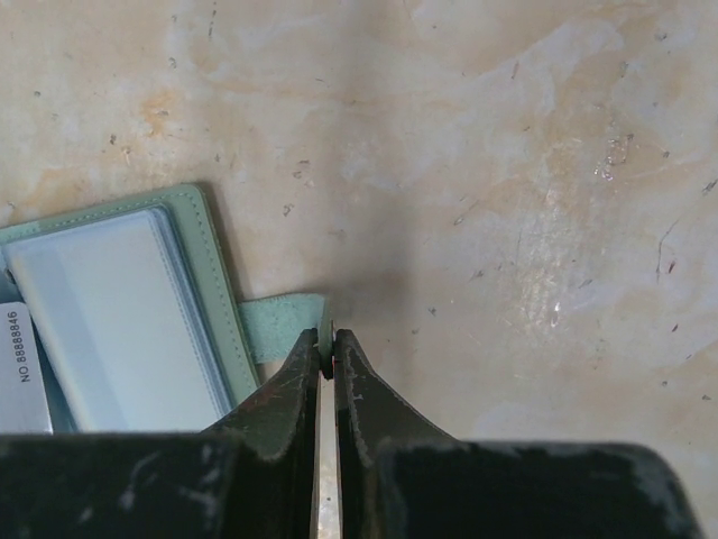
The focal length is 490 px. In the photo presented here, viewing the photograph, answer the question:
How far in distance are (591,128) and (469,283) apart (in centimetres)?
5.4

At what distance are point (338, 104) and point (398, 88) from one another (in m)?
0.02

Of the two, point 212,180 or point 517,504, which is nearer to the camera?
point 517,504

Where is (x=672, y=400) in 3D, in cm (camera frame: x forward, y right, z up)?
(15.0, 9.6, -4.0)

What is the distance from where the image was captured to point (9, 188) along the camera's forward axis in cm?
16.0

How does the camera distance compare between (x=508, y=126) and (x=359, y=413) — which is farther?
(x=508, y=126)

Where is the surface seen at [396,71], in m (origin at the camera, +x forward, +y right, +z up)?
(0.136, 0.010, 0.055)

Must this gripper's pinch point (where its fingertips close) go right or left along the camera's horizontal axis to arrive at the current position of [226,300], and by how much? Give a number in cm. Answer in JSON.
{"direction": "left", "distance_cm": 3.4}

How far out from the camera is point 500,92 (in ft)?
0.44

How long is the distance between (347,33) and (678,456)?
0.16 m

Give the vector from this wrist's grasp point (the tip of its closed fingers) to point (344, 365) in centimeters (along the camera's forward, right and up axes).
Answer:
(-3.8, 0.5, 0.0)

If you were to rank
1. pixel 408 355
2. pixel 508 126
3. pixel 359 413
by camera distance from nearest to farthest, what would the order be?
pixel 359 413
pixel 508 126
pixel 408 355

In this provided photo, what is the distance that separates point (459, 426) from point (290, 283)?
73 millimetres

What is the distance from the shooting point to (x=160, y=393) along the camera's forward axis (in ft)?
0.54

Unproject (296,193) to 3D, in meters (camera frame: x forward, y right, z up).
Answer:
(0.149, -0.019, 0.023)

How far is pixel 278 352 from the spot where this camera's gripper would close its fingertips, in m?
0.02

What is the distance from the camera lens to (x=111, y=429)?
6.62 inches

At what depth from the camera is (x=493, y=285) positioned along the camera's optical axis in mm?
148

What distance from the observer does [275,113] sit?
0.14 m

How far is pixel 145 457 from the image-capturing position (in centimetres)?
3.2

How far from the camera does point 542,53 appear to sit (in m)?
0.13

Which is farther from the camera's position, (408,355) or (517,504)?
(408,355)

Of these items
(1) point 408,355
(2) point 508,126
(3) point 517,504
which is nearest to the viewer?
(3) point 517,504

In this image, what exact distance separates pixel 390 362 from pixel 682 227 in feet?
0.30

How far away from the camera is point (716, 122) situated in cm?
13.0

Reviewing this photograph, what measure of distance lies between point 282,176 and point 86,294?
0.08 metres

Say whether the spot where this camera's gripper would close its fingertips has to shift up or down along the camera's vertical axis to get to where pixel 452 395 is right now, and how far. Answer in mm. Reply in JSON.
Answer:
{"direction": "down", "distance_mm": 20}
